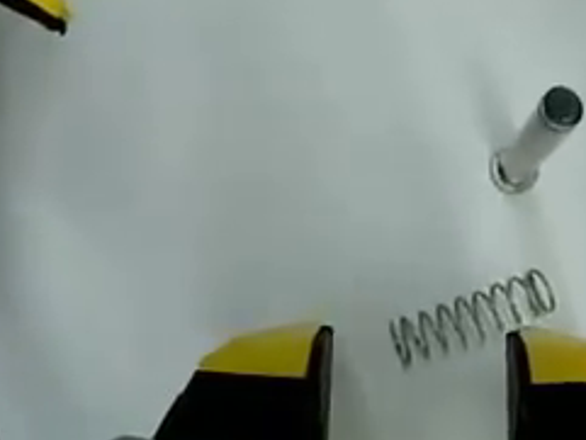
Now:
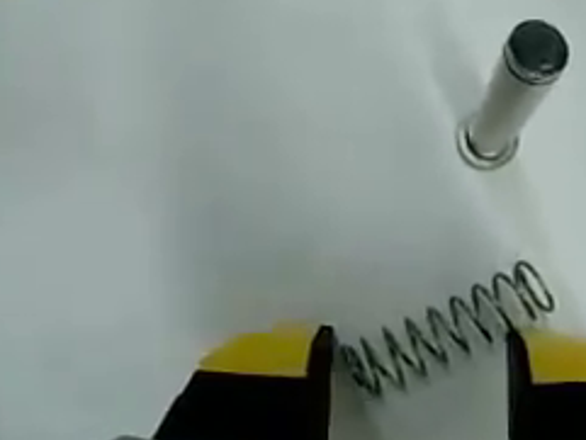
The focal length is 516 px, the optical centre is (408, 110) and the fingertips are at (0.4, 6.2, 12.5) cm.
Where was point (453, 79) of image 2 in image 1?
[489, 118]
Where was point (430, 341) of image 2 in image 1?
[447, 328]
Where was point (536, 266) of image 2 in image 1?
[545, 274]
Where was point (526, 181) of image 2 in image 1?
[542, 207]
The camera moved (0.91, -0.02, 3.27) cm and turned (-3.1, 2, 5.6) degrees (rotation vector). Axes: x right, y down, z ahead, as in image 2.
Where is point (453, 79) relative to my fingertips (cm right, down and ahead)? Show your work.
In image 1: (489, 118)
Lens distortion: small
Corrected for the turn = (489, 118) rotated by (3.1, -2, -5.6) degrees = (470, 83)
Shift in x = 470 - 453 = 17 px
Pixels from centre = 470 - 408 = 62 px
Depth = (focal length * move right - pixels from centre * move ahead) / shift = (516 * 0.91 - 62 * 3.27) / 17 = (469.56 - 202.74) / 17 = 266.82 / 17 = 15.7 cm
Right of the camera = (x - centre x) * depth / focal length = (453 - 408) * 15.7 / 516 = 1.4 cm
Down from the camera = (y - centre y) * depth / focal length = (79 - 110) * 15.7 / 516 = -0.9 cm
Offset = (right, down, depth) - fingertips = (1.4, -0.9, 15.7) - (0.4, 6.2, 12.5) = (1.0, -7.1, 3.2) cm
Between the fingers? no
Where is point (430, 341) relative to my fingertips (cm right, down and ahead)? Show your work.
In image 1: (447, 328)
Lens distortion: large, but it mostly cancels out here
Corrected for the turn = (447, 328) rotated by (3.1, -2, -5.6) degrees = (448, 291)
Shift in y = 291 - 341 = -50 px
Pixels from centre = 291 - 110 = 181 px
Depth = (focal length * move down - pixels from centre * move ahead) / shift = (516 * (-0.02) - 181 * 3.27) / (-50) = (-10.32 - 591.87) / (-50) = -602.19 / (-50) = 12.0 cm
Right of the camera: about 0.5 cm
Down from the camera: about 5.8 cm
Offset = (right, down, depth) - fingertips = (0.5, 5.8, 12.0) - (0.4, 6.2, 12.5) = (0.1, -0.4, -0.5) cm
Between the fingers? yes
